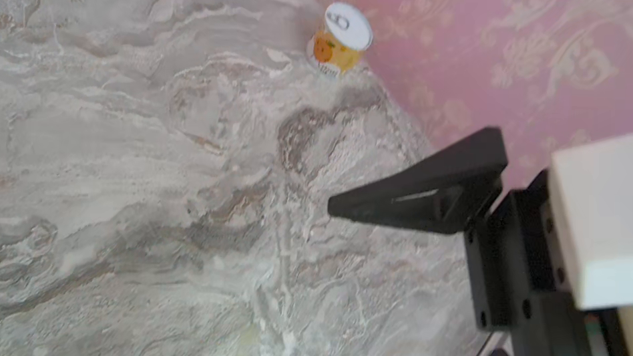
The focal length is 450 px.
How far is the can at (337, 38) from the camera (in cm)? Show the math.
True size ≈ 6.6 cm
Endpoints: (319, 29), (363, 52)
Apparent size = √((363 − 319)² + (52 − 29)²) = 50 px
Distance from the camera = focal length × true size ÷ apparent size = 450 × 6.6 ÷ 50 = 59.4 cm
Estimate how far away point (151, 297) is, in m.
0.43
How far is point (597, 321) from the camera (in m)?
0.17
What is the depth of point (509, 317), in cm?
20.6
